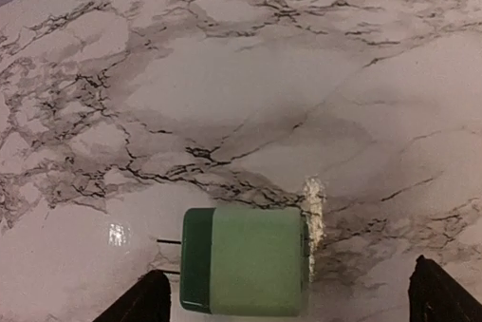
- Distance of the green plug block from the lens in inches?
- The depth is 4.3 inches.
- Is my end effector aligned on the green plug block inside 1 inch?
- Yes.
